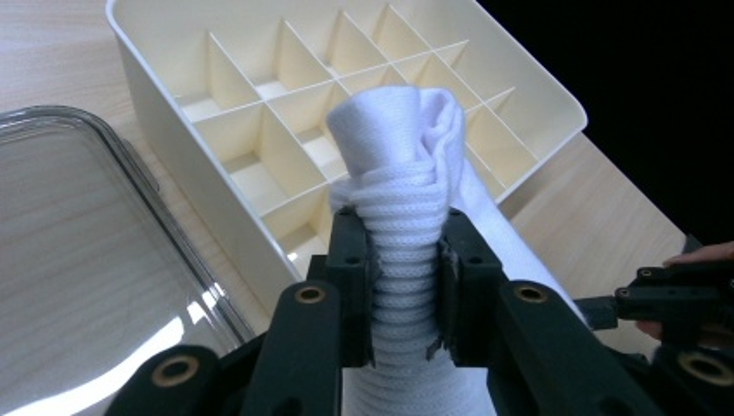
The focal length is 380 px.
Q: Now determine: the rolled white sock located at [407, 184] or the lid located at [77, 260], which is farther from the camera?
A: the lid
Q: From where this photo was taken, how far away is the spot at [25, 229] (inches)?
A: around 7.3 inches
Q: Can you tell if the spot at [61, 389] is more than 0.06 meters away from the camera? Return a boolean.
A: true
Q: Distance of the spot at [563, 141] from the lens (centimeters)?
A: around 28.1 centimeters
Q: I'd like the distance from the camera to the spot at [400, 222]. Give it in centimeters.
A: around 8.5 centimeters
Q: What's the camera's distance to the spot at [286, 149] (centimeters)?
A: around 22.7 centimeters
